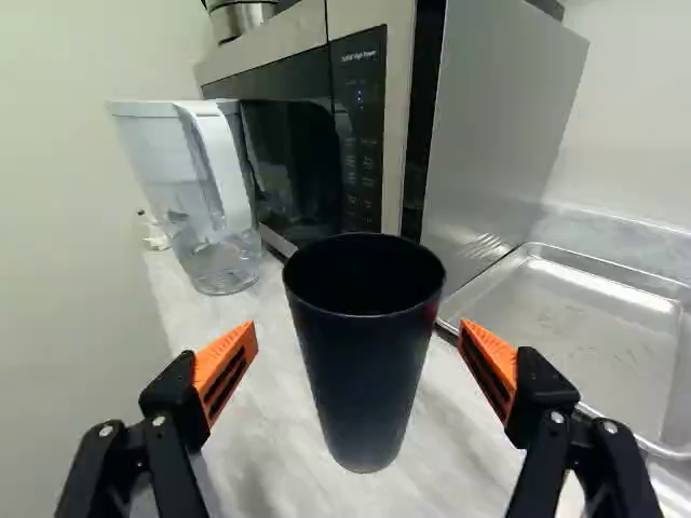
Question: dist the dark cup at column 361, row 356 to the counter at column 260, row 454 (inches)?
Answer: The distance is about 6.6 in.

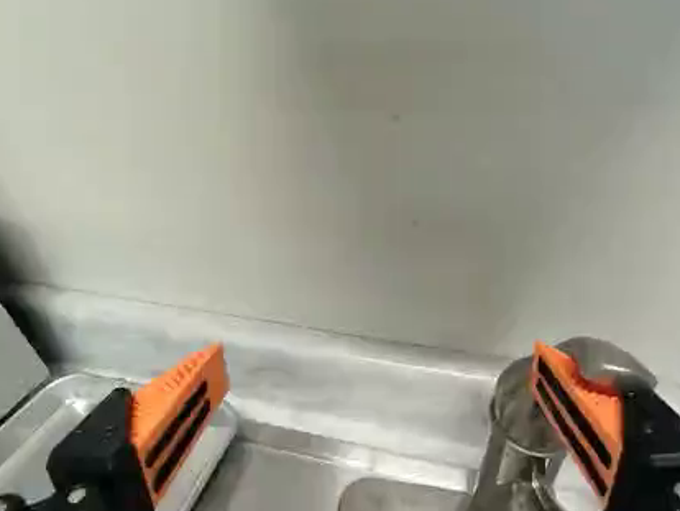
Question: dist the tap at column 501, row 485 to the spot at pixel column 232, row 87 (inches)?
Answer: The distance is about 12.4 in.

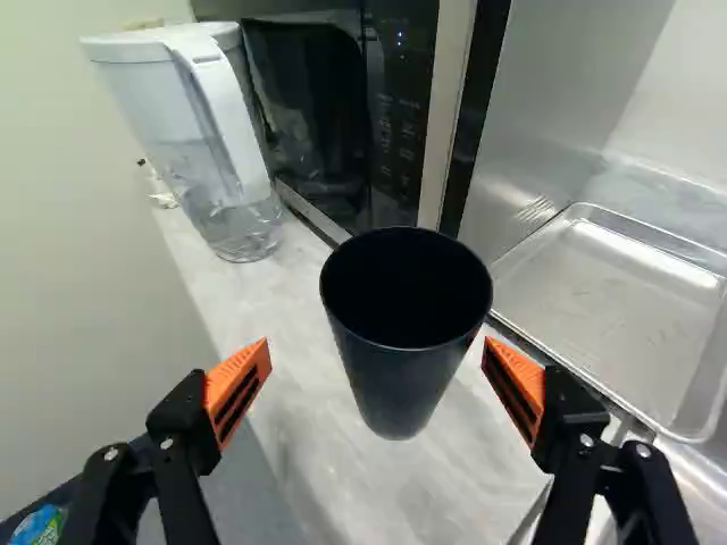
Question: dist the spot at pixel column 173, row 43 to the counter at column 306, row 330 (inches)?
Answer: The distance is about 11.2 in.

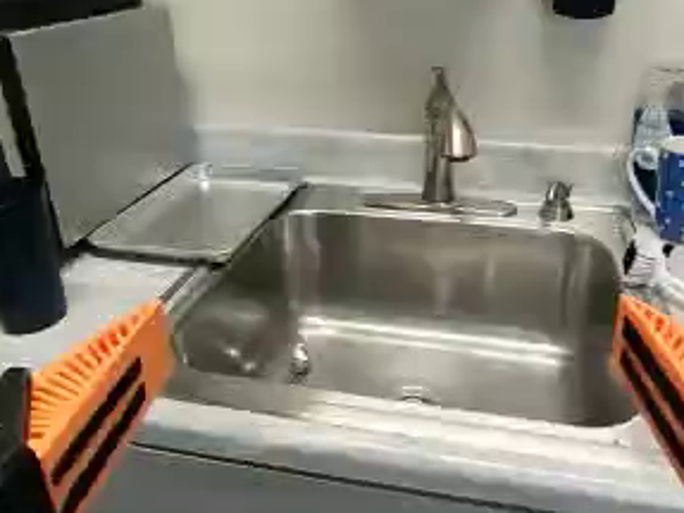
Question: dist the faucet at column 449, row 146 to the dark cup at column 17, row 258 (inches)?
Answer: The distance is about 23.3 in.

